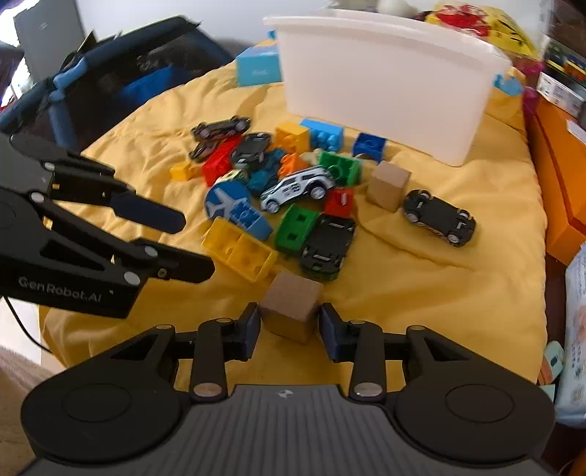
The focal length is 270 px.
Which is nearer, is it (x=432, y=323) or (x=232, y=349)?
(x=232, y=349)

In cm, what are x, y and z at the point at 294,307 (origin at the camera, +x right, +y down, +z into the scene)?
(0.2, 3.0, 13.1)

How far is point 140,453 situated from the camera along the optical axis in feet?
0.107

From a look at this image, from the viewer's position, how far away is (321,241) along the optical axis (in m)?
0.184

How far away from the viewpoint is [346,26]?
0.614 ft

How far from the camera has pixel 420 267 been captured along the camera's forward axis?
0.178 meters

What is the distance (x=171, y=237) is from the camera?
0.213 m

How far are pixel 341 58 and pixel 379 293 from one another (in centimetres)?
23.1

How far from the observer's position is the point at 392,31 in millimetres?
169

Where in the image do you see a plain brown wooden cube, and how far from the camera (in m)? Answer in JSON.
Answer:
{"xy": [290, 311], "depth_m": 0.130}

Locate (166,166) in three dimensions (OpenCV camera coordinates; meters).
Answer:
(-0.135, -0.086, 0.266)

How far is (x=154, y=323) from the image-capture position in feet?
0.542

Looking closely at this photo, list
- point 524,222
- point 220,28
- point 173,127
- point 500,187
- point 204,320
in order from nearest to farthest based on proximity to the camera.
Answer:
point 204,320, point 524,222, point 500,187, point 173,127, point 220,28

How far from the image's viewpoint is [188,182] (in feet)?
0.832

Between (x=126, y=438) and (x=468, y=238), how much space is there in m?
0.219

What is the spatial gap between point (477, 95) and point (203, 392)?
28.3 centimetres

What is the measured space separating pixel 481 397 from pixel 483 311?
5.39 inches

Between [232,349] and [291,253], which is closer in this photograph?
[232,349]
